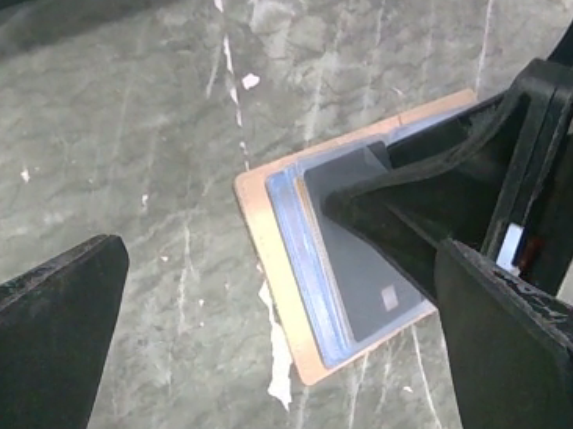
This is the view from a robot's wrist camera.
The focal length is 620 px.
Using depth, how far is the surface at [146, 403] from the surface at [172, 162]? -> Somewhere around 100 millimetres.
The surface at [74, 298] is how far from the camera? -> Maybe 130 millimetres.
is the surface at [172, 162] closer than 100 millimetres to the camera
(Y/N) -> N
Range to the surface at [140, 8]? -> It's roughly 258 millimetres from the lens.
